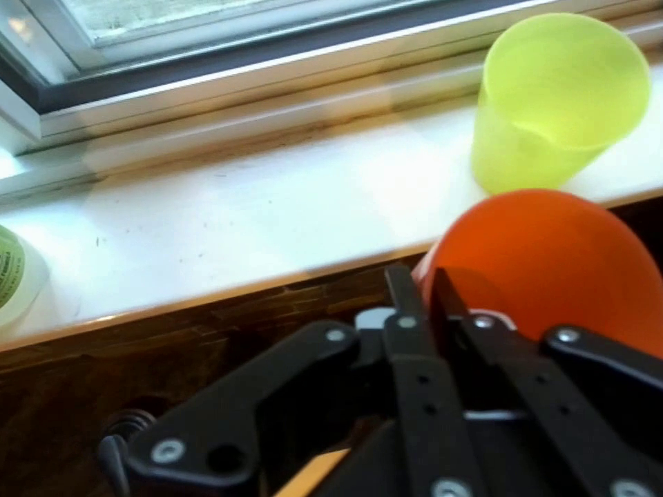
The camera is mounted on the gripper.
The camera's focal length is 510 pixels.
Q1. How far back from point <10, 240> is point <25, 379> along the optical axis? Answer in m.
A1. 0.283 m.

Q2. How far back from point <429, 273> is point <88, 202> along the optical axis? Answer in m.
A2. 0.169 m.

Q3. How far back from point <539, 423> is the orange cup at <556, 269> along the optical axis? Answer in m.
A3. 0.107 m.

